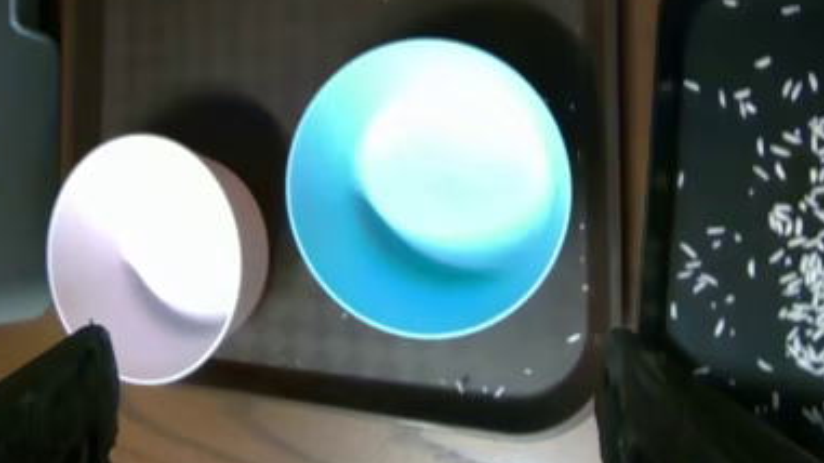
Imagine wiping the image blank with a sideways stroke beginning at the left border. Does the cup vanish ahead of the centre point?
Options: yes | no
yes
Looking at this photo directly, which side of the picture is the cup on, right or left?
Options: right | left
left
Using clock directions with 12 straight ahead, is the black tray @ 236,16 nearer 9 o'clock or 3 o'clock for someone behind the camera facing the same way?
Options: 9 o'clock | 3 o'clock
9 o'clock
